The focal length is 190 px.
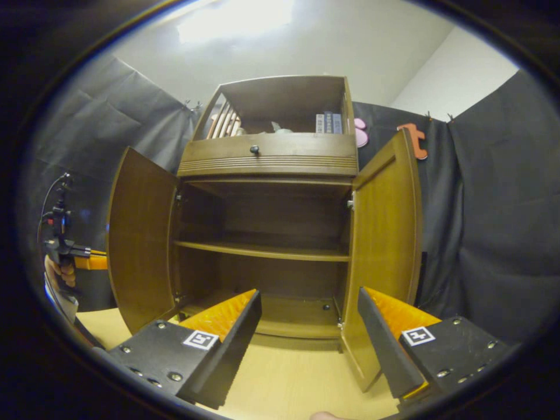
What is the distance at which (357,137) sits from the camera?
0.849 m

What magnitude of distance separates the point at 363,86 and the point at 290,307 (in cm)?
243.0

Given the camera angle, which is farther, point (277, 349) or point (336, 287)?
point (336, 287)

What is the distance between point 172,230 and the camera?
50.7 cm

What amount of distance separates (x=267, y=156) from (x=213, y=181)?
17.7 cm

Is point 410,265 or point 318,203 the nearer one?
point 410,265

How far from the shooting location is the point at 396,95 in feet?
5.037

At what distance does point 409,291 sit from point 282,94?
0.906 metres

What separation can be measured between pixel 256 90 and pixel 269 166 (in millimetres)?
528

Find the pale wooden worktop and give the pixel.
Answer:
(283, 379)

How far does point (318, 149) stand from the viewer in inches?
18.62

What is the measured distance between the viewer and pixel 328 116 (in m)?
0.701

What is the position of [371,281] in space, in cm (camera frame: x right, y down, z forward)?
(15.7, 14.4, 27.8)

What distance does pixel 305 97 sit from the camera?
71.0cm

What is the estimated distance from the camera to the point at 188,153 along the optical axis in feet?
1.735

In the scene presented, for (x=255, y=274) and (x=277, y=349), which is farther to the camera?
(x=255, y=274)

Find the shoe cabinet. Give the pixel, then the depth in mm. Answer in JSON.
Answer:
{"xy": [268, 233], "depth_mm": 785}

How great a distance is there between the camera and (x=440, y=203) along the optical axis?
685 mm

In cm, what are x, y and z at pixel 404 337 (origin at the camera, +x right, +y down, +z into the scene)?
(5.8, 7.3, 5.6)
